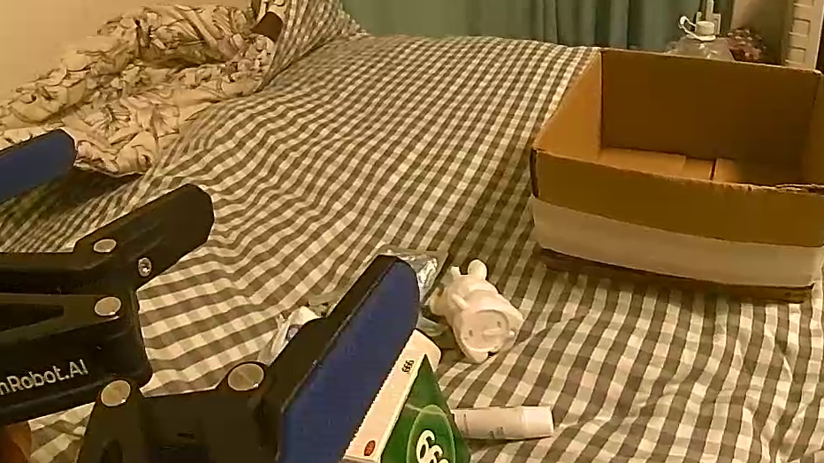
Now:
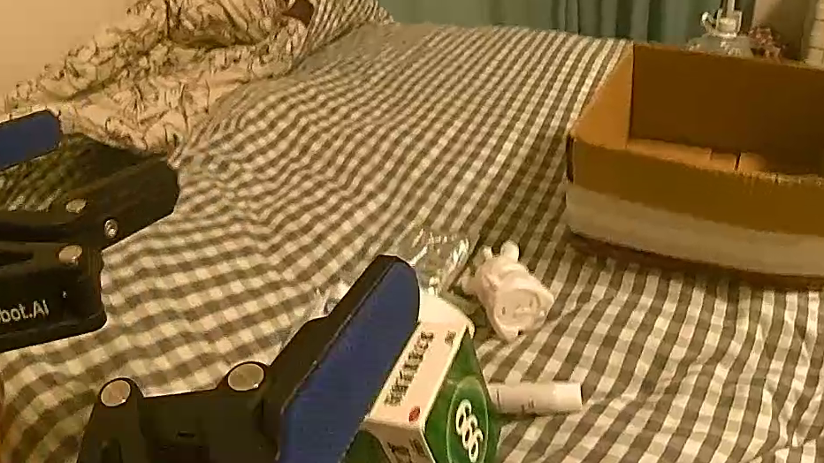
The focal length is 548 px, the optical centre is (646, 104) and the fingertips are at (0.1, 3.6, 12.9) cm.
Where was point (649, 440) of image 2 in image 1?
out of view
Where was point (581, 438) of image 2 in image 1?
out of view
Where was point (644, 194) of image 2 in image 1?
[615, 208]
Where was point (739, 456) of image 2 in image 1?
out of view
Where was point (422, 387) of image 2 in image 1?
[378, 418]
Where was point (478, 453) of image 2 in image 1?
out of view
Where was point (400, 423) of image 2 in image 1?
[356, 458]
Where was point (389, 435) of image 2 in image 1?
out of view
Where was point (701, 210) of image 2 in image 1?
[674, 223]
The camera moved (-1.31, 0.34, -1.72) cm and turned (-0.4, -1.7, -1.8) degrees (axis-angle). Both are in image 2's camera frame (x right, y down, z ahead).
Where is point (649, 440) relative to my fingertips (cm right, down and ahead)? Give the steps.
Match in image 1: out of view, so can't triangulate
Depth by eye ~ 27.7 cm
Right of the camera ~ 0.2 cm
Down from the camera ~ 19.7 cm
From the fingertips = (right, down, depth) - fingertips = (0.2, 19.7, 27.7) - (0.1, 3.6, 12.9) = (0.1, 16.1, 14.8) cm
Between the fingers? no
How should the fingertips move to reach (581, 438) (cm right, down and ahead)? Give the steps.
Match in image 1: out of view, so can't triangulate
Depth by eye ~ 27.6 cm
Right of the camera ~ -3.8 cm
Down from the camera ~ 19.6 cm
From the fingertips = (right, down, depth) - fingertips = (-3.8, 19.6, 27.6) - (0.1, 3.6, 12.9) = (-3.9, 16.0, 14.7) cm
Between the fingers? no
